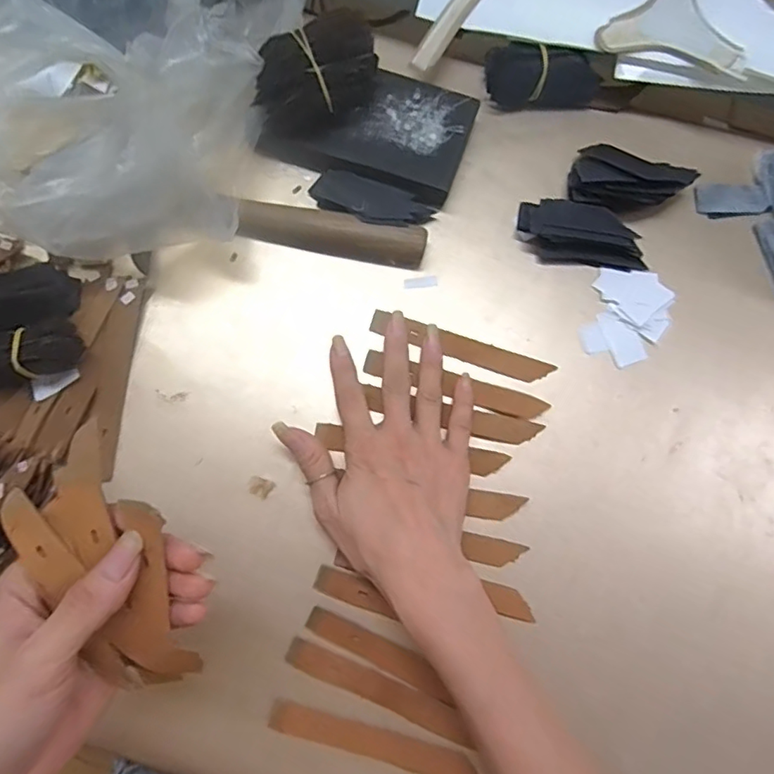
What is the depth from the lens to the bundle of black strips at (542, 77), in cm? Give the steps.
Opposite edges: (484, 81), (600, 77)
Actual size across the line of sight ~ 8.6 cm
Size in pixels = sqrt((600 - 484)**2 + (81 - 77)**2) = 116 px
Focal length ~ 560 px
Distance = focal length * actual size / size in pixels = 560 * 8.6 / 116 = 41.5 cm
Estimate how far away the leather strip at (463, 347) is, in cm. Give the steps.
Opposite edges: (371, 320), (546, 376)
Actual size across the line of sight ~ 12.5 cm
Size in pixels = sqrt((546 - 371)**2 + (376 - 320)**2) = 184 px
Distance = focal length * actual size / size in pixels = 560 * 12.5 / 184 = 38.0 cm
